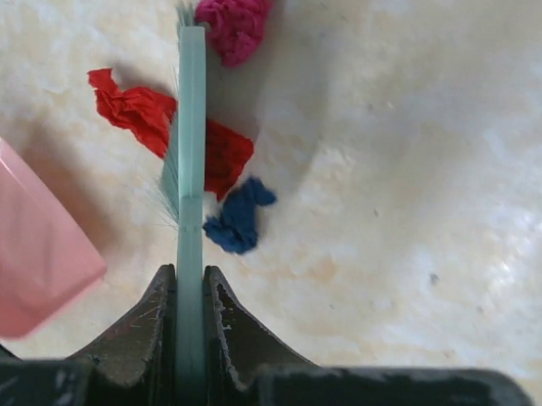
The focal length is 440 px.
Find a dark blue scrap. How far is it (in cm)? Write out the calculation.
Location: (231, 226)
Opposite edges: (219, 246), (268, 189)
Apparent span = √((268 - 219)² + (246 - 189)²) = 75 px
Actual span ≈ 4.5 cm
Depth = focal length × actual span / apparent span = 440 × 4.5 / 75 = 26.4 cm
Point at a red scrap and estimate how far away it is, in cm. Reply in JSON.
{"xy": [137, 108], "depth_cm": 26.9}
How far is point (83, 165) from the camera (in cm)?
32.5
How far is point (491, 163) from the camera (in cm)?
19.5
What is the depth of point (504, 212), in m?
0.199
